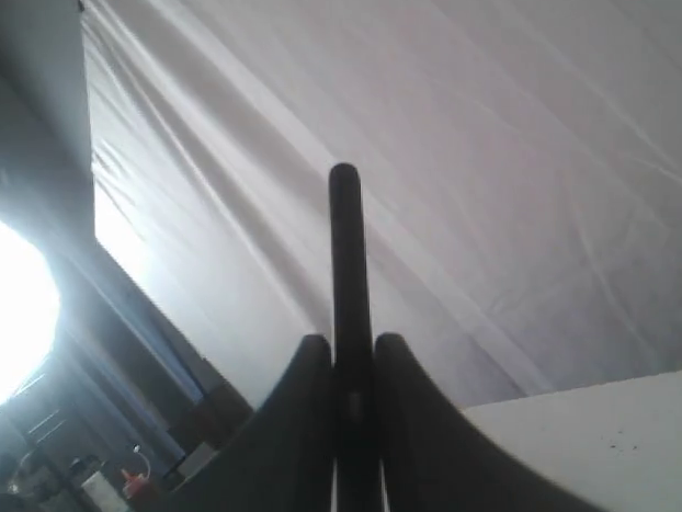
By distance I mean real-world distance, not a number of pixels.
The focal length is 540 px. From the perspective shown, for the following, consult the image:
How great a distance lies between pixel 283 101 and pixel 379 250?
25.7 centimetres

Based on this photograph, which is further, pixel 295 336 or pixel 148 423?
pixel 148 423

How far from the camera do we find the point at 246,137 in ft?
2.891

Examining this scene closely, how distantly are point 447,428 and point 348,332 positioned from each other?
41 millimetres

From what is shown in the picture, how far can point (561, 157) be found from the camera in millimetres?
500

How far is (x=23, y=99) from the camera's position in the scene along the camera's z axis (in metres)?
2.437

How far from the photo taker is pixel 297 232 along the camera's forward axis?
96.6 centimetres

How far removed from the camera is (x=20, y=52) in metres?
2.066

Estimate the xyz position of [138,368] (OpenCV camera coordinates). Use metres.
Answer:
(-1.290, 0.717, 3.520)

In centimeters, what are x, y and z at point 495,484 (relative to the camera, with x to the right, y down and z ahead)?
(1.8, 2.7, 6.6)

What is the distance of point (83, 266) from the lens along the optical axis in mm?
3194

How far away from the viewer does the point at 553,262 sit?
0.587m

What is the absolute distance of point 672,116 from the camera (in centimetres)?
41.0

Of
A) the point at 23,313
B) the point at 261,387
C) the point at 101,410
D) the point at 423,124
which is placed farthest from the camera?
the point at 101,410

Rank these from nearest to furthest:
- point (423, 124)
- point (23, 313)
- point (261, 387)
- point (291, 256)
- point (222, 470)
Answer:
point (222, 470) < point (423, 124) < point (291, 256) < point (261, 387) < point (23, 313)

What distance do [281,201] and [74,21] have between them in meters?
1.125

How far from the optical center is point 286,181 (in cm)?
88.0

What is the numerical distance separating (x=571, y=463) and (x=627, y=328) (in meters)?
0.201

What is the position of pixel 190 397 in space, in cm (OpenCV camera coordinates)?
(-86.8, 81.1, 318.6)

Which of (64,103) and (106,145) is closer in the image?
(106,145)

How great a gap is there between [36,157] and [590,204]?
9.171 ft

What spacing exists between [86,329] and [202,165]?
3227 mm

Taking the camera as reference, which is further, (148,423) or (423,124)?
(148,423)
